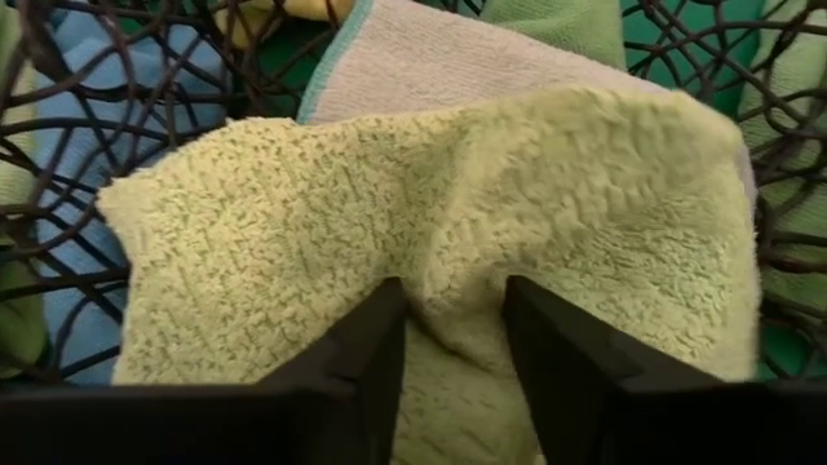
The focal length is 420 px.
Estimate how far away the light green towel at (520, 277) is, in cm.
10.5
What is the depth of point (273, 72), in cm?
21.3
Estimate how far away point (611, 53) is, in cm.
18.9
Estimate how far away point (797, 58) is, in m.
0.173
